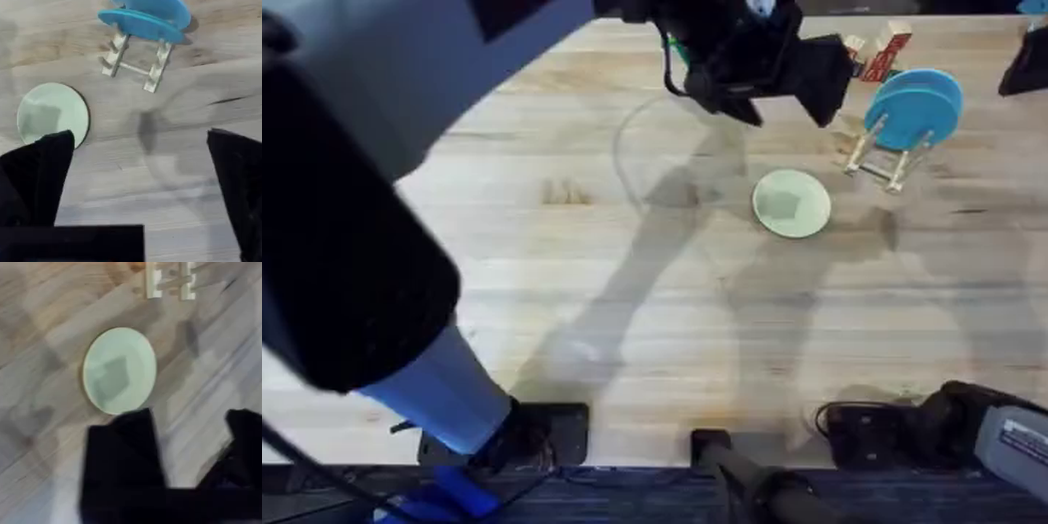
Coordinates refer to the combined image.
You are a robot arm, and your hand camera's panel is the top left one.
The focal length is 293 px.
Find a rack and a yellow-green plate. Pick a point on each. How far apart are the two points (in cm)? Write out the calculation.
Rack: at (137, 56), depth ≈ 44.7 cm
Yellow-green plate: at (52, 114), depth ≈ 45.7 cm
Offset in the image plane ≈ 15.9 cm
Depth offset = 45.7 - 44.7 = 1.0 cm
Distance = sqrt(offset in the image plane^2 + depth offset^2) = sqrt(15.9^2 + 1.0^2) = 15.9 cm
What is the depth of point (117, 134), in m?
0.450
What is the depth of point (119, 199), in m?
0.450
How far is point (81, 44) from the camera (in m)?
0.456
